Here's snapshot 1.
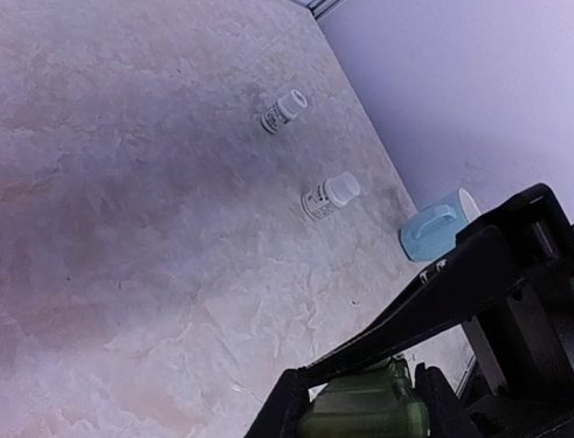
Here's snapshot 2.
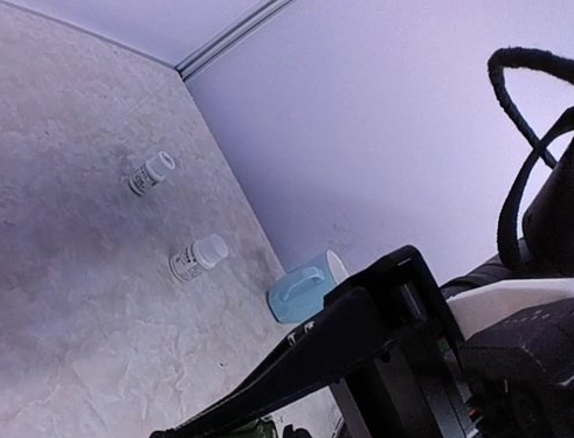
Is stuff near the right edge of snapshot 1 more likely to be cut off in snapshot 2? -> No
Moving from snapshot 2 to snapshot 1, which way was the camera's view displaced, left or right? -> Left
